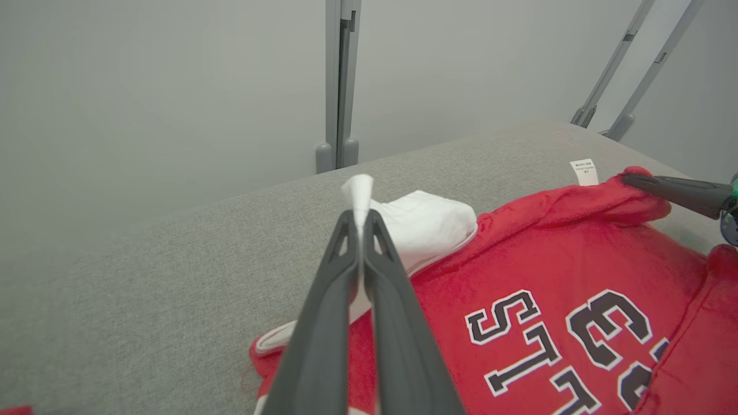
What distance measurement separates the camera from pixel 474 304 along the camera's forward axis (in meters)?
0.223

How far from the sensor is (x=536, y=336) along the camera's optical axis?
0.685 ft

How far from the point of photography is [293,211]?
309 mm

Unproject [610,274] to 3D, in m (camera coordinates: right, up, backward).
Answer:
(0.223, -0.069, -0.257)

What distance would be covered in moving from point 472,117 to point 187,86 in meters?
0.708

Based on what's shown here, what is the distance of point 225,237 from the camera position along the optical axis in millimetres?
274

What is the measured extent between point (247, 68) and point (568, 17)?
0.860 metres

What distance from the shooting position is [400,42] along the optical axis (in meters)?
0.586

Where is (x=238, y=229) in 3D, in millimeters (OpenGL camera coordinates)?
(-133, -30, -284)

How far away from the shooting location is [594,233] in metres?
0.299

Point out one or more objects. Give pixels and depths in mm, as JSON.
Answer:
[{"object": "grey post", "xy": [339, 80], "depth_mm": 591}]

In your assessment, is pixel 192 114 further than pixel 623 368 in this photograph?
Yes

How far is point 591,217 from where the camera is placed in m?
0.306

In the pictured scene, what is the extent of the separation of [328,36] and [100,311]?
1.664 ft

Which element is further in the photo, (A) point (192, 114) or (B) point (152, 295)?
(A) point (192, 114)

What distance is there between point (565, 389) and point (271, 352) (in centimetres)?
19.6

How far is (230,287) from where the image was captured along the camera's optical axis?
22.8 centimetres

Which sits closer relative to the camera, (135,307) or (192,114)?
(135,307)
